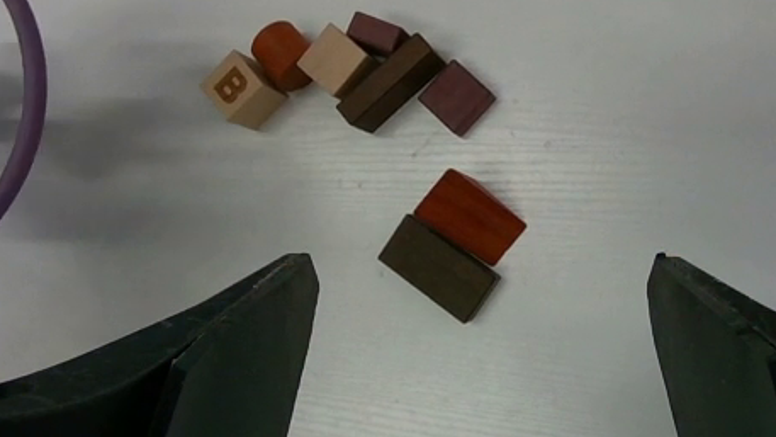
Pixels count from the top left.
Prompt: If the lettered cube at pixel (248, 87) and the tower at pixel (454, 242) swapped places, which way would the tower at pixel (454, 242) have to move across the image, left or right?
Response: left

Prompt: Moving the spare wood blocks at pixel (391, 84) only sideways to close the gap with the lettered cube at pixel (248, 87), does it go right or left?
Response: left

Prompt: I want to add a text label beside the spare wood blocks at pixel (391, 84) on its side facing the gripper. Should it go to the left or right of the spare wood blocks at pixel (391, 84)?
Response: right

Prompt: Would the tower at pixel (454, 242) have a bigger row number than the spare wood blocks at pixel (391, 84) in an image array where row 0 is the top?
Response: yes

